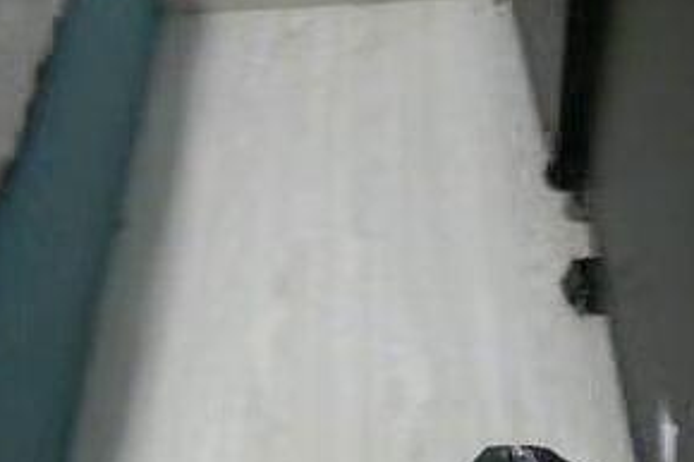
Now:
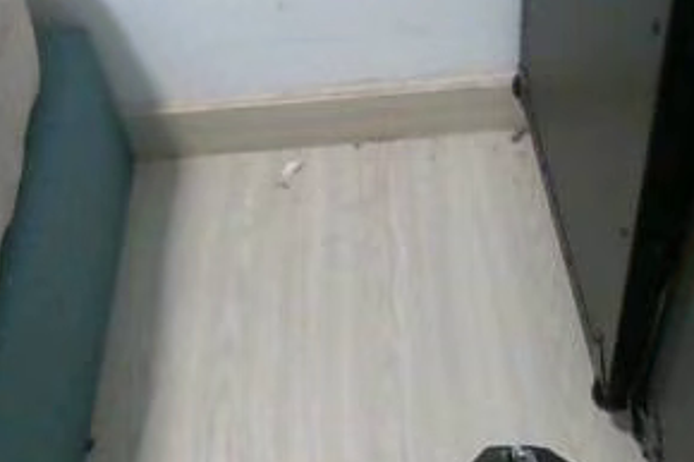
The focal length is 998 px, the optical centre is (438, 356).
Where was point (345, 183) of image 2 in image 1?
[347, 35]
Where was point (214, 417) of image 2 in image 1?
[225, 208]
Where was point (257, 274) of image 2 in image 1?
[266, 103]
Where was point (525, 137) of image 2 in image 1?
[505, 0]
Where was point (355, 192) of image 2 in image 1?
[355, 43]
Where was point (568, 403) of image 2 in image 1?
[526, 192]
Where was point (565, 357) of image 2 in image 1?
[528, 168]
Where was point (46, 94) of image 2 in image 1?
out of view
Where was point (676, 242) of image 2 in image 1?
[597, 5]
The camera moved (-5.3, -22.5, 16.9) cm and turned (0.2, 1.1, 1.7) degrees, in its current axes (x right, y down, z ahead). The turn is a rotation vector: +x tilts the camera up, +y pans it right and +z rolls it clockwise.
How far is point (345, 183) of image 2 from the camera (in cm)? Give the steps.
In image 1: (347, 35)
Lens distortion: small
With the camera's turn undone = (347, 35) rotated by (-0.2, -1.1, -1.7) degrees = (318, 41)
Disparity in y = 41 - 183 = -142 px
Pixels from centre = 41 - 356 = -315 px
Depth = (focal length · move down - pixels from centre · move ahead) / disparity = (998 · (-22.5) - (-315) · 16.9) / (-142) = (-22455 - (-5323.5)) / (-142) = -17131.5 / (-142) = 120.6 cm
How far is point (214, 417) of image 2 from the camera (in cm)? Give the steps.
In image 1: (225, 208)
Lens distortion: small
With the camera's turn undone = (225, 208) rotated by (-0.2, -1.1, -1.7) degrees = (201, 218)
Disparity in y = 218 - 417 = -199 px
Pixels from centre = 218 - 356 = -138 px
Depth = (focal length · move down - pixels from centre · move ahead) / disparity = (998 · (-22.5) - (-138) · 16.9) / (-199) = (-22455 - (-2332.2)) / (-199) = -20122.8 / (-199) = 101.1 cm
